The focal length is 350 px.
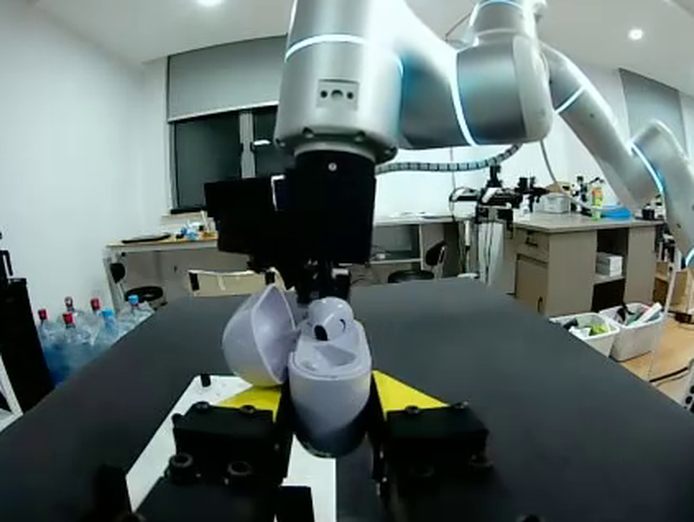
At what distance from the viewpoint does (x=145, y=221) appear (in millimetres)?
2844

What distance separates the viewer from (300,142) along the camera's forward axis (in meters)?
0.228

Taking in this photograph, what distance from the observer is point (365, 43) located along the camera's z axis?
0.692ft

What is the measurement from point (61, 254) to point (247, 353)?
2467 mm

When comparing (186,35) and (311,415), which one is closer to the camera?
(311,415)

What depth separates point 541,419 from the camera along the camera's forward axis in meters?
0.251

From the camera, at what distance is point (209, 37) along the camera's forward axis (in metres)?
2.429

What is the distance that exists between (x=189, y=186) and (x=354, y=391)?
336.3 cm

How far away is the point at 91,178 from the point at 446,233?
2.785 metres

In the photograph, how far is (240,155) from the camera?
300.1 centimetres

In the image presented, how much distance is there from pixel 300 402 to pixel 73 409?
0.347 m

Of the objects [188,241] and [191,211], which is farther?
[191,211]

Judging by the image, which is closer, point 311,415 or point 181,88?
point 311,415

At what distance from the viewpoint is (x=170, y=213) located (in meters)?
2.908

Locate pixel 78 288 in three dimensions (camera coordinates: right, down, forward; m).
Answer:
(-1.858, 0.221, 1.872)

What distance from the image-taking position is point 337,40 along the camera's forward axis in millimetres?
208

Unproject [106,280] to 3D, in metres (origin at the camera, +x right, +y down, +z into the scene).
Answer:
(-1.850, 0.176, 2.205)

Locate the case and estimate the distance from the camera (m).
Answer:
(323, 369), 0.097 m
